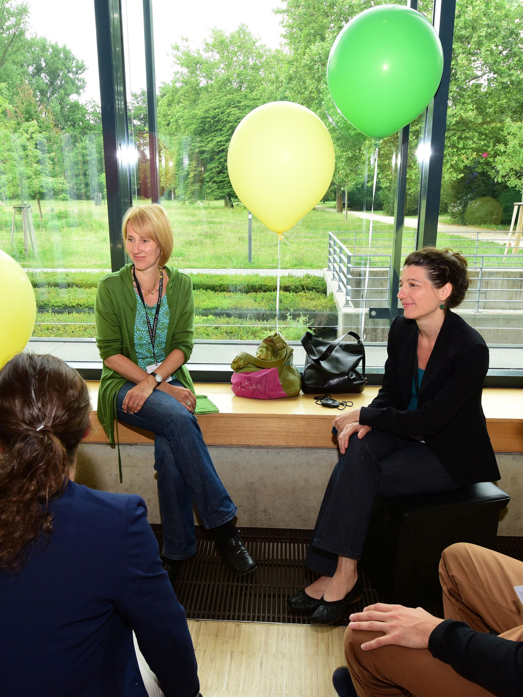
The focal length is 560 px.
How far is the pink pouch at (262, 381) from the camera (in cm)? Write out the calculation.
Edges: (232, 389), (280, 382)
Real size ≈ 23.5 cm
Size in pixels = √((280 - 232)² + (389 - 382)²) = 49 px
Distance from the camera = focal length × real size / size in pixels = 560 × 23.5 / 49 = 268.6 cm
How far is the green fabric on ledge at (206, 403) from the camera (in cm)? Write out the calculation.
Edges: (194, 409), (219, 409)
Real size ≈ 11.4 cm
Size in pixels = 219 - 194 = 25 px
Distance from the camera = focal length × real size / size in pixels = 560 × 11.4 / 25 = 255.4 cm
